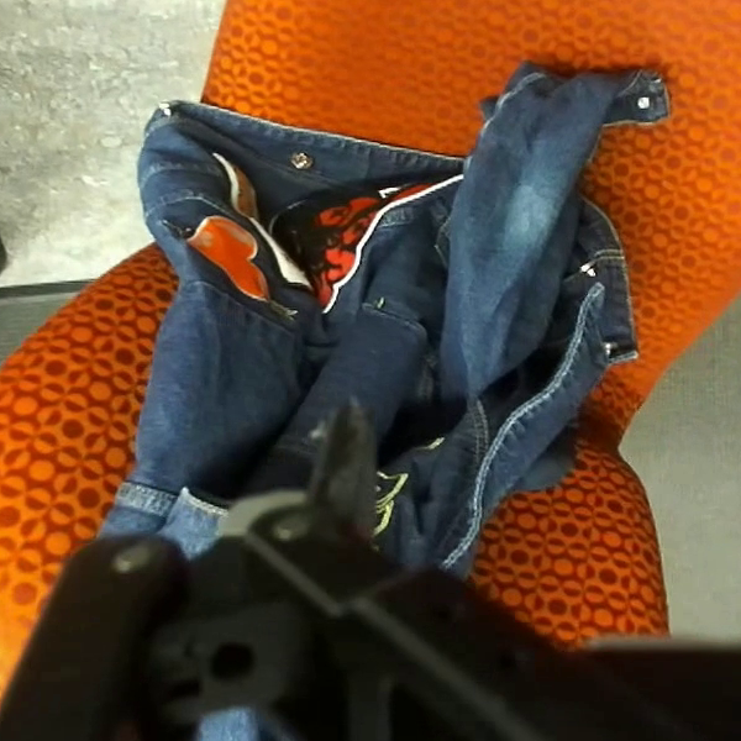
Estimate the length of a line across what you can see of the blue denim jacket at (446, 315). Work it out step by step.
Physical span ~ 30.1 cm
Edges: (178, 289), (634, 334)
Apparent span = sqrt((634 - 178)**2 + (334 - 289)**2) = 458 px
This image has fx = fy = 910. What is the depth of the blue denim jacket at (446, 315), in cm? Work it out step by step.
Depth = focal length * physical span / apparent span = 910 * 30.1 / 458 = 59.8 cm
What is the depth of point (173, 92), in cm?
139.7
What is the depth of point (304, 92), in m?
0.738
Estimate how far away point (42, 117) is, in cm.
145.8
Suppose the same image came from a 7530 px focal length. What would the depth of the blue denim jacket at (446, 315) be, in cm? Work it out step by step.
Depth = focal length * physical span / apparent span = 7530 * 30.1 / 458 = 494.9 cm
